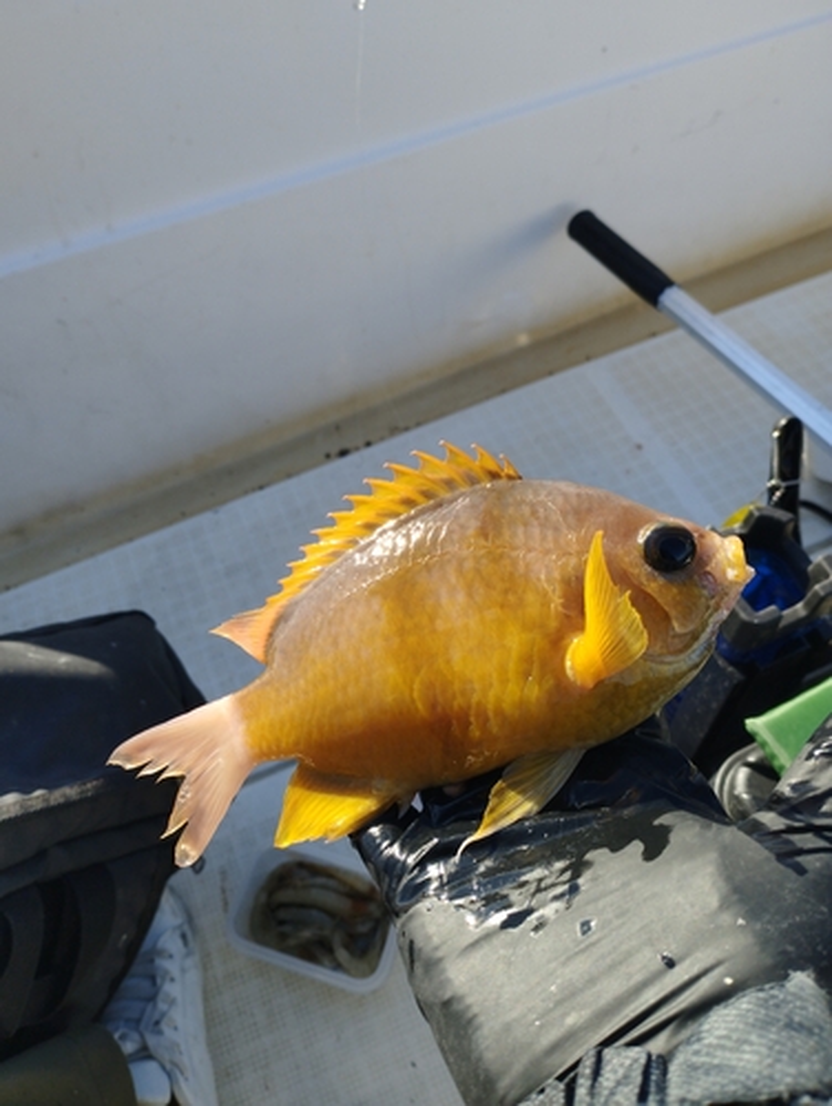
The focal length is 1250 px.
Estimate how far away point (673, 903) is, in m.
0.632
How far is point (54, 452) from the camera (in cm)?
112.9
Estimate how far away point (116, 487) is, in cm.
120.1
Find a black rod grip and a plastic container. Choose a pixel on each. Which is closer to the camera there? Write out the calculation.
Black rod grip: pixel (618, 257), depth ≈ 111.0 cm
Plastic container: pixel (293, 961), depth ≈ 92.6 cm
Compare the depths: 92.6 < 111.0
Closer to the camera: plastic container
